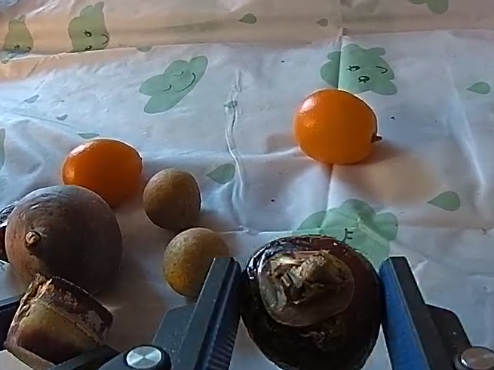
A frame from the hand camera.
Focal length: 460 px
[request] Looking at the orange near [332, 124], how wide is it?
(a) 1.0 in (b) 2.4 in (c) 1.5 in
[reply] (c)
